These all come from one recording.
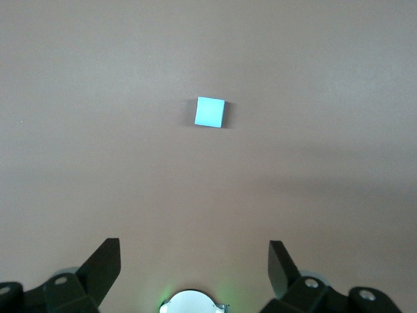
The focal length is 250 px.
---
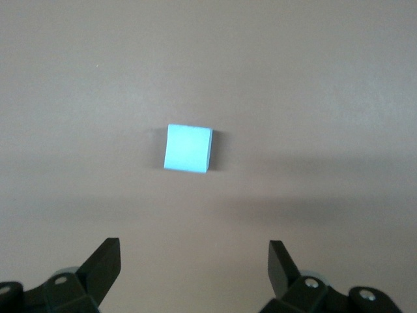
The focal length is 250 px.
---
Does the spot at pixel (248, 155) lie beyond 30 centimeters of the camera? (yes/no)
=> yes
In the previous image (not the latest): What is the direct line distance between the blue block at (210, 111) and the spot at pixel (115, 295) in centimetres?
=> I'd say 60.6 centimeters.
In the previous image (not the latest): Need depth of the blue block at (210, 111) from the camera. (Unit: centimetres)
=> It's roughly 56.5 centimeters from the lens.
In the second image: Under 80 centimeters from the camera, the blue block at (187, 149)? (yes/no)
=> yes
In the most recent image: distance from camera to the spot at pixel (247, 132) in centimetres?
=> 39.5 centimeters.
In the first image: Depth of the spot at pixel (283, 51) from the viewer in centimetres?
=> The camera is 58.4 centimeters from the spot at pixel (283, 51).
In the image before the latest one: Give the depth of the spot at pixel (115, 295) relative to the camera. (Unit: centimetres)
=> Roughly 73.8 centimeters from the viewpoint.
